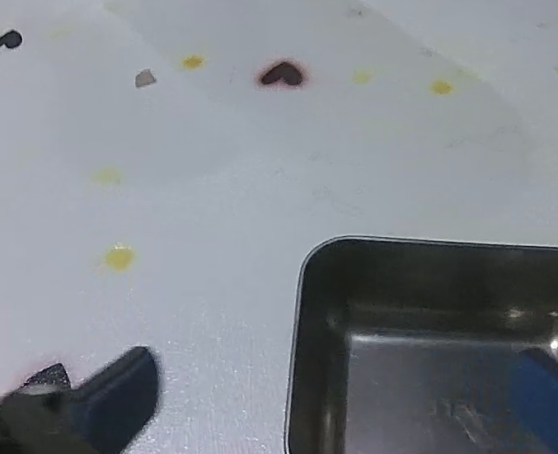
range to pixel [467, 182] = 13 inches
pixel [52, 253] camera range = 12 inches
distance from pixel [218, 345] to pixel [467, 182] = 6 inches
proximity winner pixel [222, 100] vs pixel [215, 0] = pixel [222, 100]
